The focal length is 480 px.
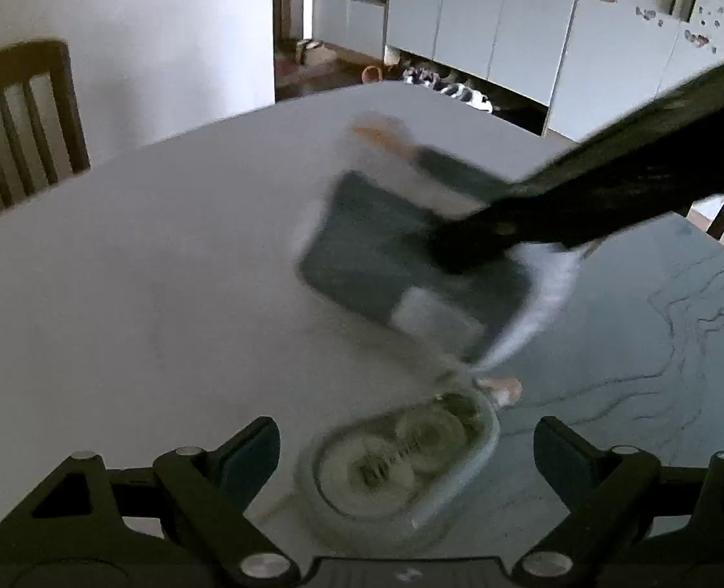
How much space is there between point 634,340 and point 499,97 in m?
2.120

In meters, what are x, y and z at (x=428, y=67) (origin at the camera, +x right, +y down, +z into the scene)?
(0.315, -1.153, 2.229)

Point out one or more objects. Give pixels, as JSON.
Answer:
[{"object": "clear oval tape dispenser", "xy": [402, 469]}]

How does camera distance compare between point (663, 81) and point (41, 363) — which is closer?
point (41, 363)

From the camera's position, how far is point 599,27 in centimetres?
144.4

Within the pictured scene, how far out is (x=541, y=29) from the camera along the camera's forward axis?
5.333 ft

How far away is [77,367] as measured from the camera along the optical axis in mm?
186

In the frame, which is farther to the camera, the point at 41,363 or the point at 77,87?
the point at 77,87

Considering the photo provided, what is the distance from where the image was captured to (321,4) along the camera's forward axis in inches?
95.24

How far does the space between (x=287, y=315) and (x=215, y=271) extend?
48mm

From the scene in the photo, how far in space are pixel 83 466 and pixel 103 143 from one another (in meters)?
1.027

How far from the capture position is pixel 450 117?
367 mm

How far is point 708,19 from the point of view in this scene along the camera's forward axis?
3.678 ft

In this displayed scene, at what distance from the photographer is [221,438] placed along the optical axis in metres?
0.168

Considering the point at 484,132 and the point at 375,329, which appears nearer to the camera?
the point at 375,329

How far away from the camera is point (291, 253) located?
24.1cm

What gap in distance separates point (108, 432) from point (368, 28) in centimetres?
259.0

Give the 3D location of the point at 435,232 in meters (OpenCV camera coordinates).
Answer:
(0.024, -0.021, 0.158)
